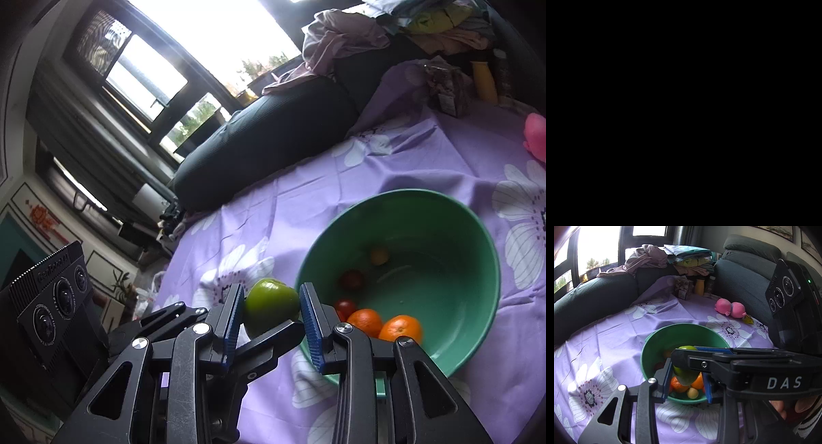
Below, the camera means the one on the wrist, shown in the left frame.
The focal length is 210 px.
I'm trying to figure out how much farther back the purple flowered cloth at pixel 273,212 is than the small red fruit at pixel 345,306. Any idea, in cm? Return JSON. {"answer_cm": 25.3}
Let me know whether the green apple at pixel 270,306 is farther from the camera than 20 centimetres. Return JSON. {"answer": false}
Distance of point 339,356 from the lens, in cm? Return JSON. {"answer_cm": 6.7}
For this image, determine the depth of point 109,211. Answer in cm. Return JSON. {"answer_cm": 139.1}
camera to point 218,338 distance pls
Answer in cm. Return JSON. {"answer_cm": 7.3}
What distance separates point 129,142 from the camera, in cm? Return JSON. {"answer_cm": 111.5}
